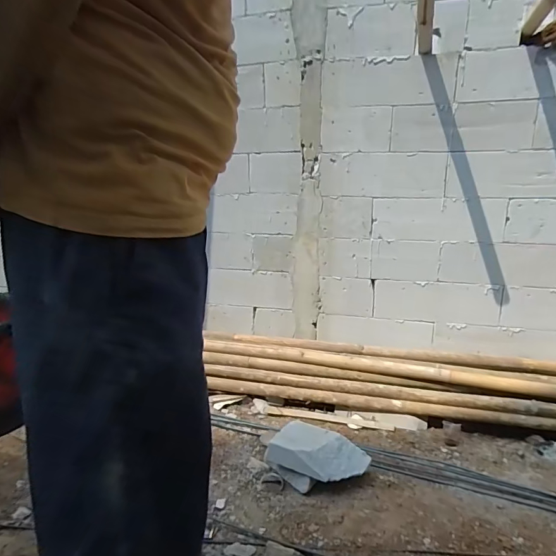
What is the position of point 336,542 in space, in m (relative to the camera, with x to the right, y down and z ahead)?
(0.175, 0.776, 1.109)

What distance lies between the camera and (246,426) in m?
1.73

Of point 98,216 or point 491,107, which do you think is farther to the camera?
point 491,107

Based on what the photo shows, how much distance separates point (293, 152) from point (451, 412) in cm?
145.6

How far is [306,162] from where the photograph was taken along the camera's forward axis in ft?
6.73

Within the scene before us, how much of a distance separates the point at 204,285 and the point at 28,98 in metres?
0.29

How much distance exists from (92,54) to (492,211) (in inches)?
69.96

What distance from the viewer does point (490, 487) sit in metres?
1.29

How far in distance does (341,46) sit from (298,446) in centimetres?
180.6

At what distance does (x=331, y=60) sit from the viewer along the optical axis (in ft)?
6.40

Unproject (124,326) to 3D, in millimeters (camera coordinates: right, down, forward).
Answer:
(-186, 61, 498)

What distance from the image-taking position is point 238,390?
76.39 inches

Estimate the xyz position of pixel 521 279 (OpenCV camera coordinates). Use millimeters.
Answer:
(1136, 12, 1768)

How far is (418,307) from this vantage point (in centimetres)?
195.0

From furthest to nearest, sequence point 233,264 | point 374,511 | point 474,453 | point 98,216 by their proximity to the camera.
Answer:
point 233,264 → point 474,453 → point 374,511 → point 98,216

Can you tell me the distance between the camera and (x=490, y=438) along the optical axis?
1602 millimetres

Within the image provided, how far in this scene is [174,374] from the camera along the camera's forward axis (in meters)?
0.55

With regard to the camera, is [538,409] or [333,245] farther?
[333,245]

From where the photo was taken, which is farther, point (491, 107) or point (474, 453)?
point (491, 107)

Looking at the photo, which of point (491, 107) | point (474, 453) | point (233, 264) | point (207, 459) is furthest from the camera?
point (233, 264)

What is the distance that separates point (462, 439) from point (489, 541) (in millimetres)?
552

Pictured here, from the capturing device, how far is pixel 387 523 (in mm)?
1165

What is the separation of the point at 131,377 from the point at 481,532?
1.19 meters
